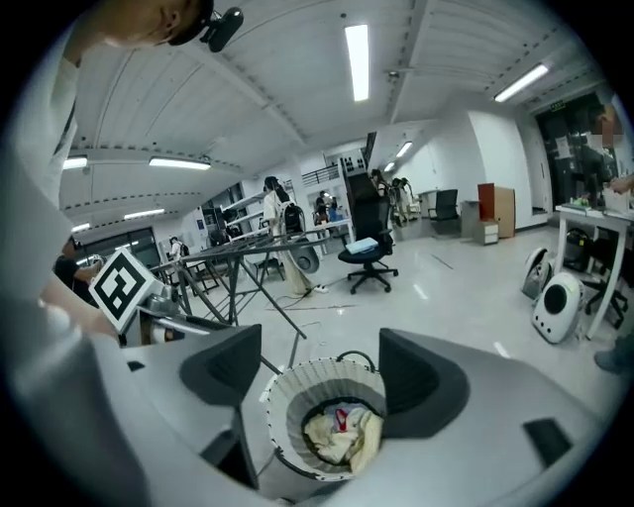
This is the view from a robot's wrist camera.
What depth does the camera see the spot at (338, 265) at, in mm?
2683 mm
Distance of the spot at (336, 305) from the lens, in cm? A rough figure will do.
152 cm
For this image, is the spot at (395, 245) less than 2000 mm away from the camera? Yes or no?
no
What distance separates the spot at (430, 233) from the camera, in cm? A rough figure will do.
300 cm
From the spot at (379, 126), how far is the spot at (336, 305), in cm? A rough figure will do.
370 cm
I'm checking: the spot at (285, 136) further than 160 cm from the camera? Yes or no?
yes
